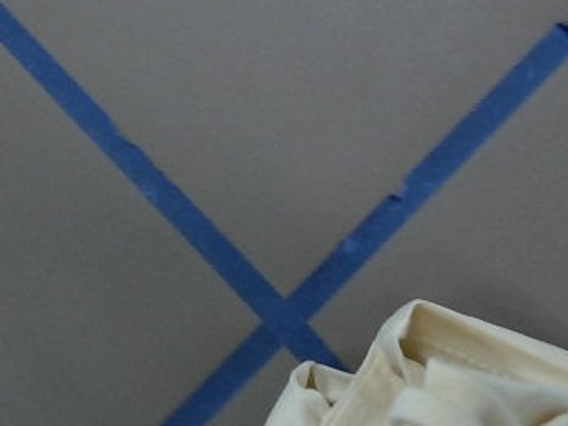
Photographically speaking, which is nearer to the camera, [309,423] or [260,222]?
[309,423]

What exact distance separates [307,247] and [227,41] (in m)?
0.074

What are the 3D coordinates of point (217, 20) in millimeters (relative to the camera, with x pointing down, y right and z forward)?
(-65, -22, 253)

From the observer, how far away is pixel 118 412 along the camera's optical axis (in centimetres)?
24.6

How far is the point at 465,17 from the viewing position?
231 millimetres

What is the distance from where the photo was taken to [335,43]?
0.241 m

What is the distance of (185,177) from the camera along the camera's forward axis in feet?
0.819

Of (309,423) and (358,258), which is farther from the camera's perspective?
(358,258)

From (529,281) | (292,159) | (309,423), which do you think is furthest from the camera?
(292,159)

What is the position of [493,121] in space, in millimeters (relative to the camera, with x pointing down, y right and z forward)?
(-28, 64, 227)

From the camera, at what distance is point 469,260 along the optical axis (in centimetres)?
22.2

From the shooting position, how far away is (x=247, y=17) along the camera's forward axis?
251 millimetres

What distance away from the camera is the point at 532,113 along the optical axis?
0.222m

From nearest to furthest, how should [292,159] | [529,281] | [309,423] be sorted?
[309,423], [529,281], [292,159]

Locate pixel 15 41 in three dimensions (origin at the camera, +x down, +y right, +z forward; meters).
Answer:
(-0.061, -0.095, 0.275)

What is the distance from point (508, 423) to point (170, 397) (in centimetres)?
11.7

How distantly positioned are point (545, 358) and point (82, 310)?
0.146m

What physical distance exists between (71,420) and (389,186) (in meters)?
0.126

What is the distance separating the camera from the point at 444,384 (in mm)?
164

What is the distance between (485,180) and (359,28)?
6.4 cm

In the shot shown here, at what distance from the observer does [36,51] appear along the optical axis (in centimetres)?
27.2

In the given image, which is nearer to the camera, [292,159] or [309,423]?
[309,423]

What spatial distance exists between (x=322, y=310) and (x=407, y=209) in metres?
0.041
